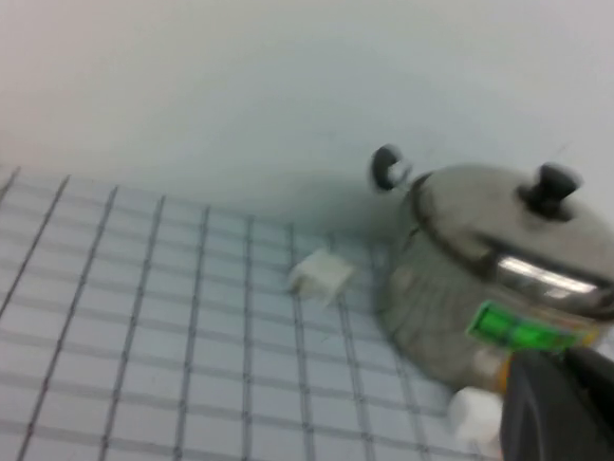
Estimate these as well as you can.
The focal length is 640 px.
Judging from the image, how far is point [322, 87] from point [576, 279]?
1) 51.4 cm
2) 30.2 cm
3) 17.7 cm
Answer:
2) 30.2 cm
Is point [576, 279] nearer the camera than point [116, 440], or is it the reverse?
1) point [116, 440]
2) point [576, 279]
Answer:
1) point [116, 440]
What's the depth to point [375, 302]?
1) 94.8 cm
2) 64.1 cm
3) 140.2 cm
4) 207.5 cm
Answer:
2) 64.1 cm
How far does point [111, 106] lie from the point of view of this shot?
1) 18.4 cm
2) 62.6 cm
3) 34.0 cm
4) 10.0 cm
Answer:
2) 62.6 cm
Please estimate how far point [375, 302] lies from point [409, 157].
1) 34.9 cm
2) 8.2 cm
3) 72.1 cm
4) 16.9 cm
Answer:
4) 16.9 cm
